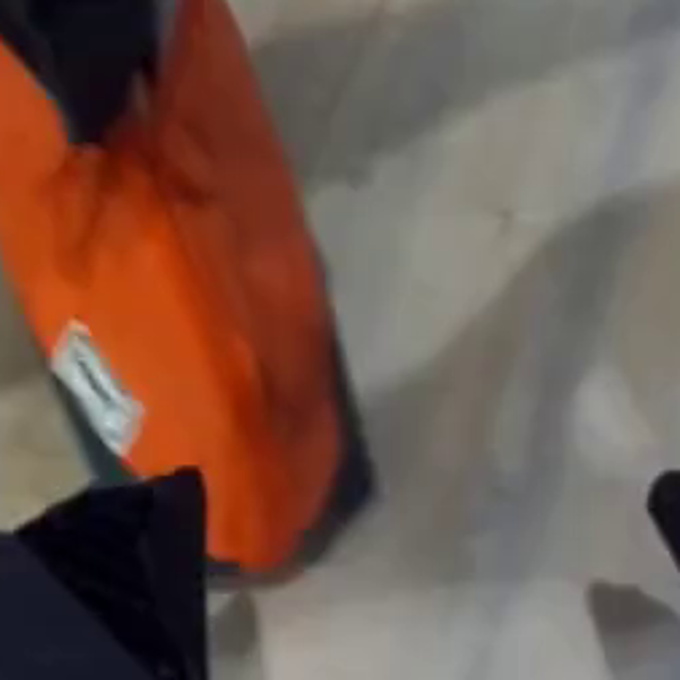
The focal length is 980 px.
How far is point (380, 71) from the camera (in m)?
0.387
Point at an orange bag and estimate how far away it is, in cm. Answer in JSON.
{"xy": [149, 227], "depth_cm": 24.5}
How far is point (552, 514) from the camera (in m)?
0.290
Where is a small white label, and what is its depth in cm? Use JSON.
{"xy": [106, 401], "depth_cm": 28.1}
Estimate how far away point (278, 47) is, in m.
0.402
